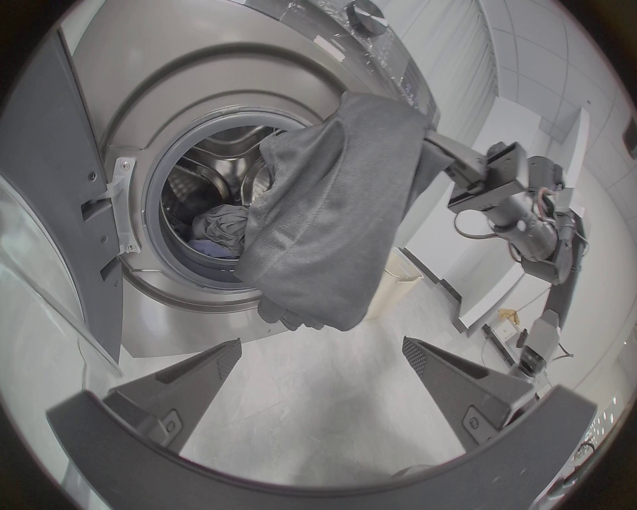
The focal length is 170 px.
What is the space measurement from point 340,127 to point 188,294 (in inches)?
13.86

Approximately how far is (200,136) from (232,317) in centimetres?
38.5

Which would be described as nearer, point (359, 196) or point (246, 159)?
point (359, 196)

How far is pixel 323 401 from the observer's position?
0.483 metres

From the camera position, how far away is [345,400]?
512 millimetres

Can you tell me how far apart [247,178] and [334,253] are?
0.452 m

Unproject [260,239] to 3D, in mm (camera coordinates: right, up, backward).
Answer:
(-49, 13, -141)

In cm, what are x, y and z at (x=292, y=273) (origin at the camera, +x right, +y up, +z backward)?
(-2.2, -1.6, -14.4)

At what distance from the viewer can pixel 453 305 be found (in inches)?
74.31

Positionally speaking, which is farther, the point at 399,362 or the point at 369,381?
the point at 399,362

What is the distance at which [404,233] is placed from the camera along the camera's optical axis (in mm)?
2116

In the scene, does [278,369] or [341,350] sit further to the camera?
[341,350]

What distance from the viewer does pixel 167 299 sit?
24.6 centimetres

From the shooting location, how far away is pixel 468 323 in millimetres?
1276

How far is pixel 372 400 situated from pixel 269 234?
0.779 metres

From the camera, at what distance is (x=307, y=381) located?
1.716ft

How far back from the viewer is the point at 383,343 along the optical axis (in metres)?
0.840

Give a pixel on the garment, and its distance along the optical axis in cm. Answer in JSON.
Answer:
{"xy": [331, 220], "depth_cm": 13.3}
